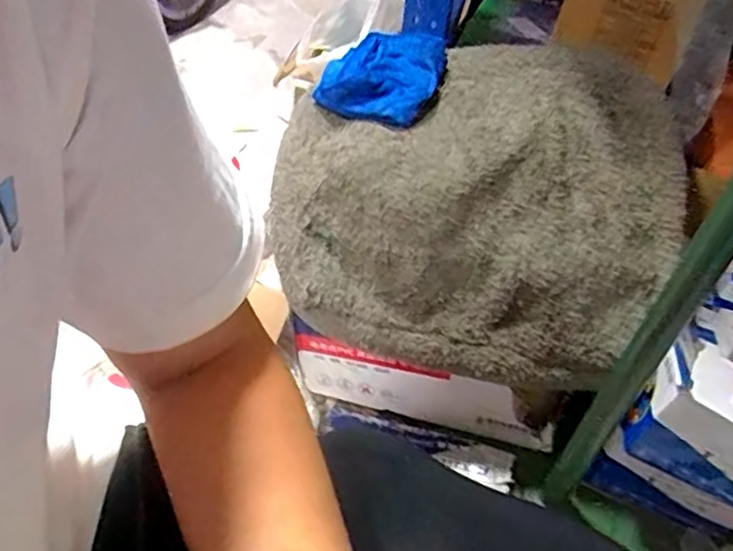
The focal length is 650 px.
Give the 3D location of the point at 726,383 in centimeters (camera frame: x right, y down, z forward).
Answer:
(43.8, 13.1, 83.8)

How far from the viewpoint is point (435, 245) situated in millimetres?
866

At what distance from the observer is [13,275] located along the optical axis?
0.782ft

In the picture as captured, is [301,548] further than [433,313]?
No

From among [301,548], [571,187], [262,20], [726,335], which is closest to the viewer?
[301,548]

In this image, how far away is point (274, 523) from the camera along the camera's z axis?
32.1 cm

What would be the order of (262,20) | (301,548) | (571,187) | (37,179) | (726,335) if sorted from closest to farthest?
(37,179) → (301,548) → (571,187) → (726,335) → (262,20)

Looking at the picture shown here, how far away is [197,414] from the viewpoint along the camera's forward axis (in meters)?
0.35

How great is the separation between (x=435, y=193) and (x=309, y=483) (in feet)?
1.84

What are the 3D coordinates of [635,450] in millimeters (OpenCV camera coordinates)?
(357, 231, 913)

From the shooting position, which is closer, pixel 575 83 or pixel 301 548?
pixel 301 548

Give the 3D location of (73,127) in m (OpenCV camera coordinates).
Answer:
(-0.101, -0.051, 0.217)

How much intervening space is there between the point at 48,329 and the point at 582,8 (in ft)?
3.37

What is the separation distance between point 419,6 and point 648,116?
1.213 ft

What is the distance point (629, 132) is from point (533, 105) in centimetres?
14.6

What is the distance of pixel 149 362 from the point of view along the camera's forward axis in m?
0.37

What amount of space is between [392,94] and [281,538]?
70.7 centimetres

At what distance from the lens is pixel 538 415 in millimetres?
1001

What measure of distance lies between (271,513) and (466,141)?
0.64 m

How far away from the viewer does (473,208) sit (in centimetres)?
84.7

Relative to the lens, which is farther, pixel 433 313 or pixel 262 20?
pixel 262 20

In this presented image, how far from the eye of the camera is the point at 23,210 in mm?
222

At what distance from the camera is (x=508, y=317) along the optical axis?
2.920 ft
